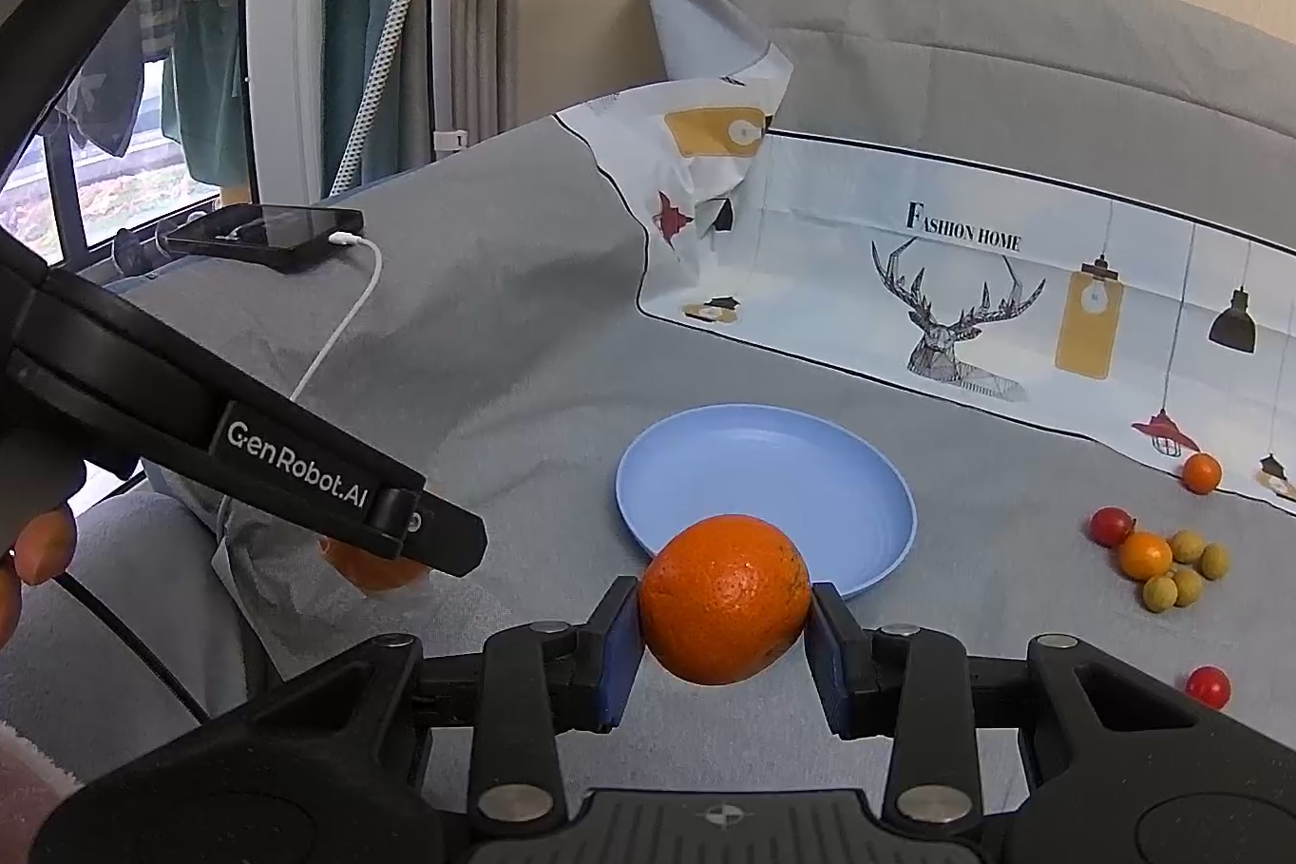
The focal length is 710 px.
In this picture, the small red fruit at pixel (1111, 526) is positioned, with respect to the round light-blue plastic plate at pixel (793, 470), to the right.
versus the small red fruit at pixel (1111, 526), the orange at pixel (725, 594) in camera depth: closer
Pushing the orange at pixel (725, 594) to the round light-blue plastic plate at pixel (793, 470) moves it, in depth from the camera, farther
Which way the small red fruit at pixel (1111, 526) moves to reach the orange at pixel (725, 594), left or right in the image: left.
